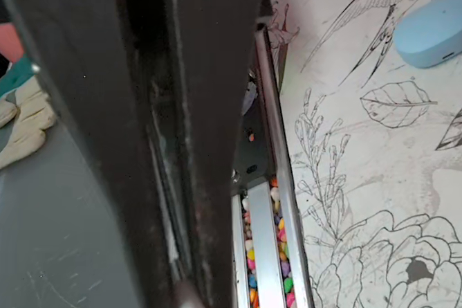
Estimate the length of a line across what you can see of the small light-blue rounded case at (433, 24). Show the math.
Physical span ≈ 4.3 cm
Edges: (423, 5), (451, 56)
Span in pixels = sqrt((451 - 423)^2 + (56 - 5)^2) = 58 px
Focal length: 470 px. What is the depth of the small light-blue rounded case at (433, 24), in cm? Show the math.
Distance from the camera = focal length * physical span / span in pixels = 470 * 4.3 / 58 = 34.8 cm
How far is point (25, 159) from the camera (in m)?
0.711
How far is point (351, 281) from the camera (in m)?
0.315
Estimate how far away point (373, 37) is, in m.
0.412
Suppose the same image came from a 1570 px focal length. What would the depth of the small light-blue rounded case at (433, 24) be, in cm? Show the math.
Distance from the camera = focal length * physical span / span in pixels = 1570 * 4.3 / 58 = 116.4 cm
